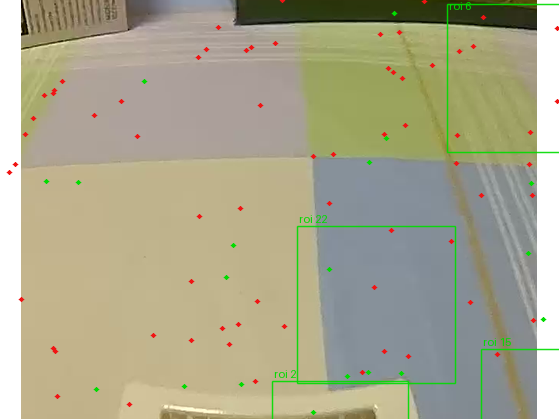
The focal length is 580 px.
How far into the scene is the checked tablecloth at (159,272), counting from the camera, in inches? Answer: roughly 8.6 inches
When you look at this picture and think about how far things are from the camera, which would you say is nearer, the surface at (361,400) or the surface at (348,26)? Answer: the surface at (361,400)
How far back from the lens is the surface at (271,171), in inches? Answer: roughly 10.4 inches
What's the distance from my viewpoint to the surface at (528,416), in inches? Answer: roughly 7.1 inches
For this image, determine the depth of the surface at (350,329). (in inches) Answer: roughly 8.0 inches
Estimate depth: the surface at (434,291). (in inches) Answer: roughly 8.6 inches
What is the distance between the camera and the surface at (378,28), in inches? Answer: roughly 15.1 inches
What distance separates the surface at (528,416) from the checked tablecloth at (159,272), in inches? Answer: roughly 5.8 inches
